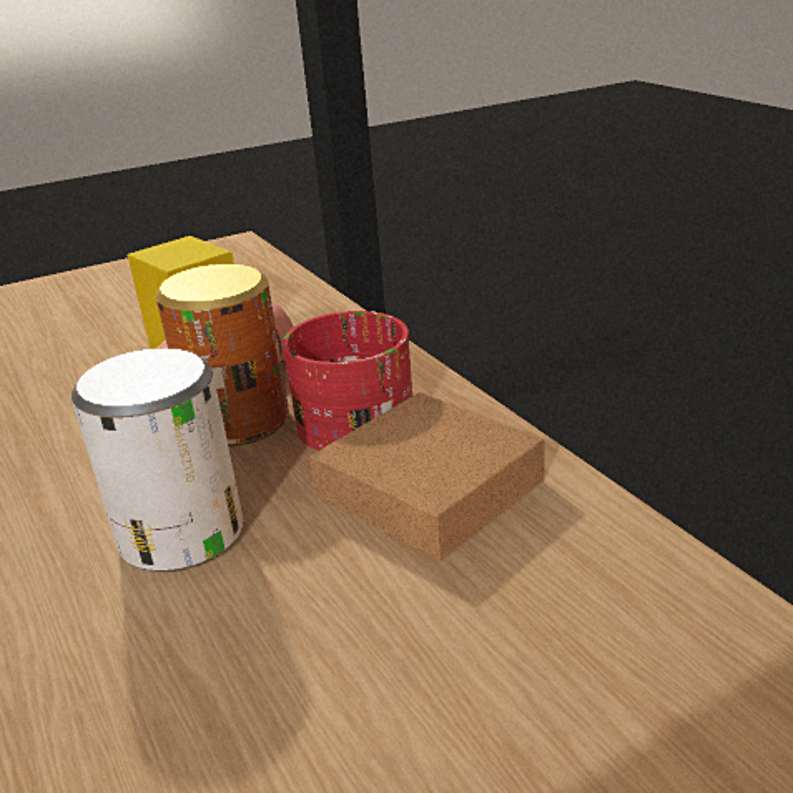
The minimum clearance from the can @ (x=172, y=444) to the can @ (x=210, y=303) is 0.062 metres.
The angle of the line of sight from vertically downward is 61°.
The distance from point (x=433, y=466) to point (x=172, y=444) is 0.152 metres.
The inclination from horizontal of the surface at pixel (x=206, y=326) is 90°.
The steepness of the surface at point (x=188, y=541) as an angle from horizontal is 90°.
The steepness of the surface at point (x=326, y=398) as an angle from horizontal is 90°.
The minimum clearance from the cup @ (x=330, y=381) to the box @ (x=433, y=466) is 0.005 metres.
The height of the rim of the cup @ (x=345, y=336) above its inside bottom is 0.066 metres.
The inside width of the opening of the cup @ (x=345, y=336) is 0.079 metres.
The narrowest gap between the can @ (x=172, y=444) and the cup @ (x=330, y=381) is 0.079 metres.
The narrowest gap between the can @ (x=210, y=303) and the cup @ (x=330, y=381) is 0.007 metres.
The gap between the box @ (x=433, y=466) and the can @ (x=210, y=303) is 0.081 metres.
